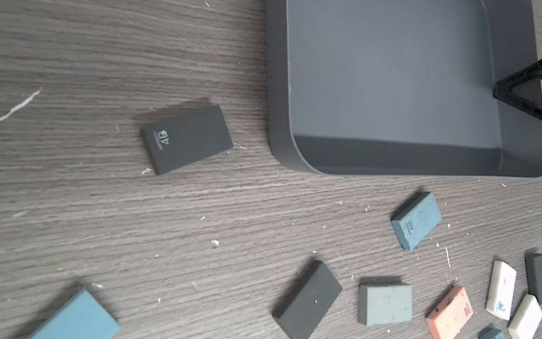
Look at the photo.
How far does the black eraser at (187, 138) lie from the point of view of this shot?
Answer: 21.6 centimetres
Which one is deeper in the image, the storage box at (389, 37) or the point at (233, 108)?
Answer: the storage box at (389, 37)
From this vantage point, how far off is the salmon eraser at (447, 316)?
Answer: 30.1 centimetres
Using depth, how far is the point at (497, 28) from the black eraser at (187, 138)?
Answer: 33.5 centimetres
